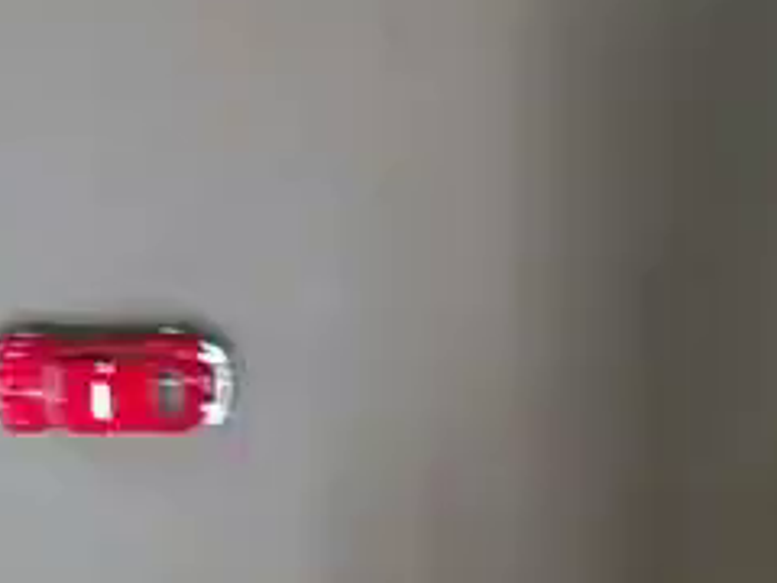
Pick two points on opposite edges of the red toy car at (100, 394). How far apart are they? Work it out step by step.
Physical size ≈ 4.4 cm
Edges: (100, 335), (100, 432)
Size in the image = 432 − 335 = 97 px
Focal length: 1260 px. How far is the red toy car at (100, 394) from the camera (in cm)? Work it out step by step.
Distance from the camera = focal length × physical size ÷ size in the image = 1260 × 4.4 ÷ 97 = 57.2 cm
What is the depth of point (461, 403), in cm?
59.2
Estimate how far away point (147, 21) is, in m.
0.567
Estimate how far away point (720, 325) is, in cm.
58.0
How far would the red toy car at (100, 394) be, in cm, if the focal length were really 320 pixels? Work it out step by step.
Distance from the camera = focal length × physical size ÷ size in the image = 320 × 4.4 ÷ 97 = 14.5 cm
